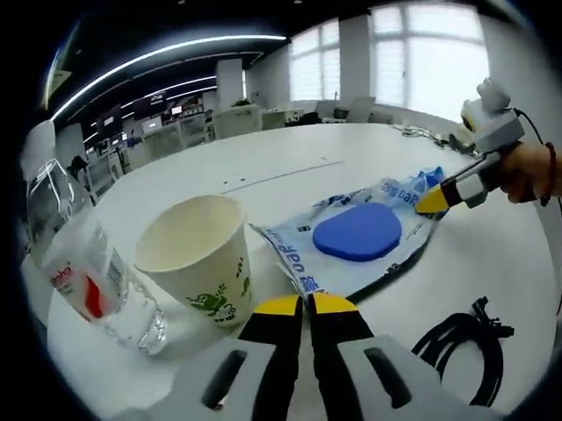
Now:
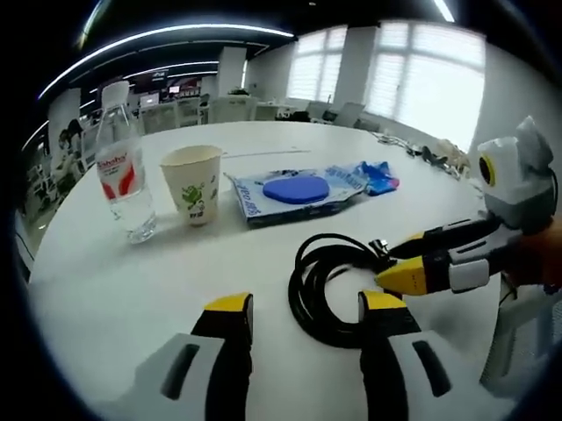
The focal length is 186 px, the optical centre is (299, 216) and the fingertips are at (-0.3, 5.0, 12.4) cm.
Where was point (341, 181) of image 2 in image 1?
[407, 206]
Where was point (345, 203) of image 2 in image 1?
[425, 244]
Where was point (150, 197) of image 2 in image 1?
[144, 293]
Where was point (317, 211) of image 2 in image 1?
[400, 269]
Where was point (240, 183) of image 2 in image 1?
[280, 240]
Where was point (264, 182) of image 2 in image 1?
[312, 226]
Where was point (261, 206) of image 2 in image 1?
[323, 280]
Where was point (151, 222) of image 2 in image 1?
[159, 322]
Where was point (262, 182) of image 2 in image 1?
[308, 226]
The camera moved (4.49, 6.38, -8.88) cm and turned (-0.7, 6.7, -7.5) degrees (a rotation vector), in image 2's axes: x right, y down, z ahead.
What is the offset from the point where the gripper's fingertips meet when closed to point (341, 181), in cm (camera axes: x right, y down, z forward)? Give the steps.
In image 1: (407, 206)
Lens distortion: too large to triangulate
Depth by eye ≈ 32.1 cm
Right of the camera = (x − centre x) × depth / focal length = (341 − 299) × 32.1 / 186 = 7.2 cm
Down from the camera = (y − centre y) × depth / focal length = (181 − 216) × 32.1 / 186 = -6.0 cm
From the fingertips = (right, down, depth) − fingertips = (7.2, -6.0, 32.1) − (-0.3, 5.0, 12.4) = (7.5, -11.0, 19.7) cm
Between the fingers? no
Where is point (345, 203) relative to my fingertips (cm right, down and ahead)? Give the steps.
In image 1: (425, 244)
Lens distortion: too large to triangulate
Depth by eye ≈ 27.6 cm
Right of the camera = (x − centre x) × depth / focal length = (345 − 299) × 27.6 / 186 = 6.8 cm
Down from the camera = (y − centre y) × depth / focal length = (203 − 216) × 27.6 / 186 = -1.9 cm
From the fingertips = (right, down, depth) − fingertips = (6.8, -1.9, 27.6) − (-0.3, 5.0, 12.4) = (7.1, -6.9, 15.2) cm
Between the fingers? no
